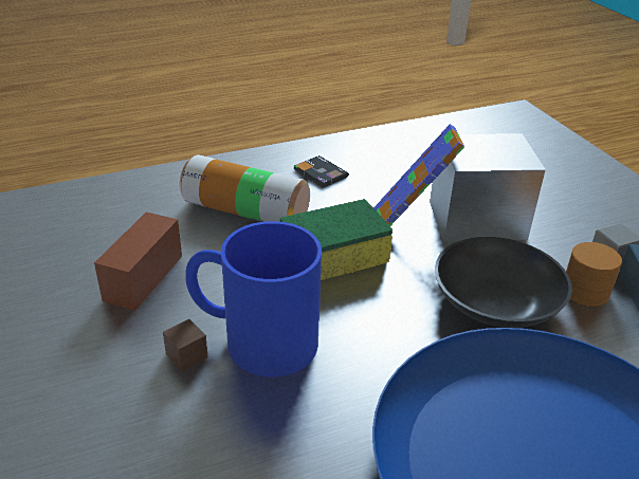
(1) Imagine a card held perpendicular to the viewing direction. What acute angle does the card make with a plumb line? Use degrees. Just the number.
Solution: 36
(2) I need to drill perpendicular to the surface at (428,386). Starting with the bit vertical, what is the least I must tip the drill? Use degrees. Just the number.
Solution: 25
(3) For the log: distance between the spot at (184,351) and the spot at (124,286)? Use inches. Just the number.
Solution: 3.8
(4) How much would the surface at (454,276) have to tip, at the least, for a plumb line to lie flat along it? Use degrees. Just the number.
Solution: 53
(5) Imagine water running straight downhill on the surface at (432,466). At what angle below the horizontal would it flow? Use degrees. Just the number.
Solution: 0
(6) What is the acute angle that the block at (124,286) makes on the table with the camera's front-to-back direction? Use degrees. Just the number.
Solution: 19
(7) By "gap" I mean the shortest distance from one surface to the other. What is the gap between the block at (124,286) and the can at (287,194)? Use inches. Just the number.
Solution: 2.8
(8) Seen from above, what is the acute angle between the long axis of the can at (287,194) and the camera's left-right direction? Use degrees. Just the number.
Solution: 22
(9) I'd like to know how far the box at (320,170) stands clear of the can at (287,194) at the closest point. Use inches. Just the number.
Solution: 2.2
